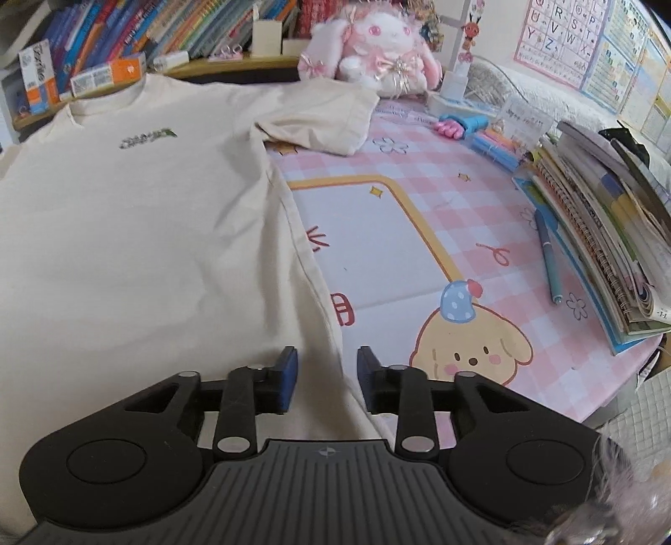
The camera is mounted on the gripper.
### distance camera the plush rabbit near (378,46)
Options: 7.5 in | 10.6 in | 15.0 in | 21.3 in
15.0 in

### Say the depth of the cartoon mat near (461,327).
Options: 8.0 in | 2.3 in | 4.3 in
8.0 in

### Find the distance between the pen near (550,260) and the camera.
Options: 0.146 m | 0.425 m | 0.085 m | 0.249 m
0.249 m

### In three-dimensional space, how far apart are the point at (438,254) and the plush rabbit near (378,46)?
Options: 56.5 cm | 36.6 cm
36.6 cm

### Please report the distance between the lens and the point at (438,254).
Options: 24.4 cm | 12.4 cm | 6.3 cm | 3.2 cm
24.4 cm

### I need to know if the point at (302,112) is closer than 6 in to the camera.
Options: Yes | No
No

